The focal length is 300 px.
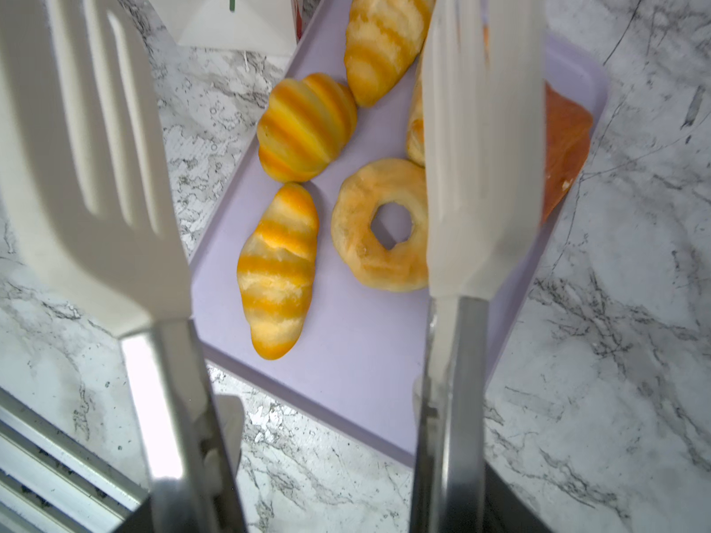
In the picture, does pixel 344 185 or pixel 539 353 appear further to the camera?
pixel 539 353

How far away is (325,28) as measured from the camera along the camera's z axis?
0.26m

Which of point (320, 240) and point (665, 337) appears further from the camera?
point (665, 337)

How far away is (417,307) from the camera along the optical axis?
0.27 meters

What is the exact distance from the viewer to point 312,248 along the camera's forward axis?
23.9 centimetres

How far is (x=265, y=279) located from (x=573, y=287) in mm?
277

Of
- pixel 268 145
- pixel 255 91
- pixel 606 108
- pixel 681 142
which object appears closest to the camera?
pixel 268 145

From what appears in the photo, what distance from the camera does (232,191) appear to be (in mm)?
250

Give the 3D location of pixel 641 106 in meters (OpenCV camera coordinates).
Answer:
(0.272, -0.144, 0.302)

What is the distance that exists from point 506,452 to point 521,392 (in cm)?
5.1

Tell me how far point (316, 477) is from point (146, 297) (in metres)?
0.27

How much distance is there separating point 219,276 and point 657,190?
0.41m

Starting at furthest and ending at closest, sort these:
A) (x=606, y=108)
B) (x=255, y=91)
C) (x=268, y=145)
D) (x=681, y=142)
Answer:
(x=681, y=142) → (x=606, y=108) → (x=255, y=91) → (x=268, y=145)

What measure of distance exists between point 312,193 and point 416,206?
90mm

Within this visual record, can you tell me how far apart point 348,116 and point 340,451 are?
0.867ft

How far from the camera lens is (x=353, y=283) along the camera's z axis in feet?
0.87

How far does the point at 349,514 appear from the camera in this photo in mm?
264

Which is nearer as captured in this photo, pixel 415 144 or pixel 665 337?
pixel 415 144

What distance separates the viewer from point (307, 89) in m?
0.22

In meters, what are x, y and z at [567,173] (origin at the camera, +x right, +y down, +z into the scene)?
(0.174, -0.073, 0.258)

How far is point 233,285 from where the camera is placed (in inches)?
9.95

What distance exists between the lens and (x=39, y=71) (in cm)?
4.5

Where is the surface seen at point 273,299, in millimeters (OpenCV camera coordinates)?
(-63, 22, 221)
